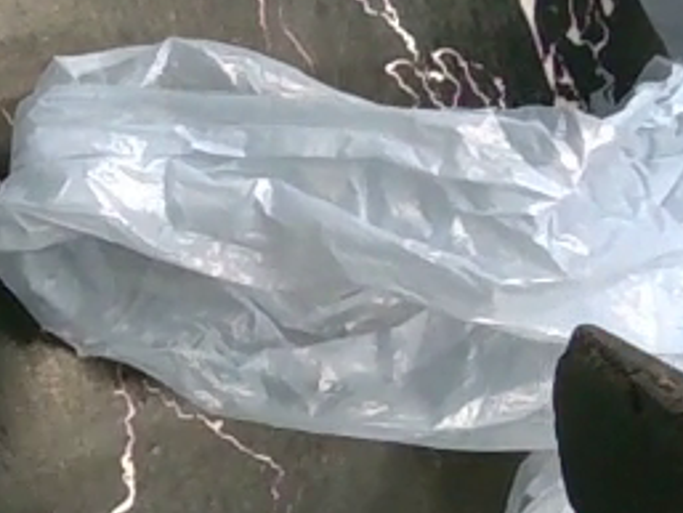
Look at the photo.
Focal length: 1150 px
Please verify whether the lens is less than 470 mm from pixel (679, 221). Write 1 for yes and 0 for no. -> 1
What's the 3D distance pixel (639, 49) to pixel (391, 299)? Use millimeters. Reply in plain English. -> About 137 mm apart.
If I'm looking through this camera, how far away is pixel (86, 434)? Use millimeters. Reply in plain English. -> 201 mm.
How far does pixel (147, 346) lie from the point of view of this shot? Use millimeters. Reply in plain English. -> I'd estimate 188 mm.
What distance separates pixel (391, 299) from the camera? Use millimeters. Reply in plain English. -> The camera is 181 mm from pixel (391, 299).
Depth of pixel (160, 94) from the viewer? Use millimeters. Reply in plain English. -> It's roughly 175 mm from the lens.
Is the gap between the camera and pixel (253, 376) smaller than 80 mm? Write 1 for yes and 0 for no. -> 0
